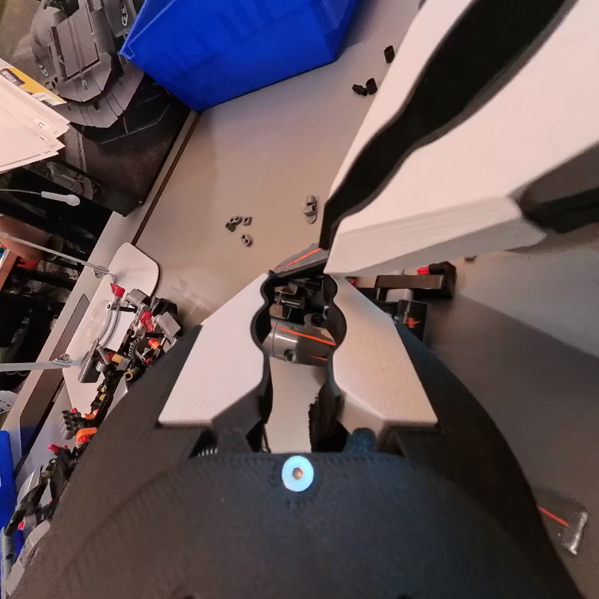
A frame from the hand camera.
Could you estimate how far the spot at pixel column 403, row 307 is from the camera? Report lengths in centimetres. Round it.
13 cm
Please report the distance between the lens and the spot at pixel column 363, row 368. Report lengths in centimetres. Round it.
8 cm
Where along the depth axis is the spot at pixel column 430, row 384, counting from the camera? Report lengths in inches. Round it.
3 in
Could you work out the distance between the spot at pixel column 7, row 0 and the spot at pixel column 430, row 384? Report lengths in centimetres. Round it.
53 cm
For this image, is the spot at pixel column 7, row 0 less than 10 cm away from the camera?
no
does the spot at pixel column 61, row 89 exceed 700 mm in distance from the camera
no
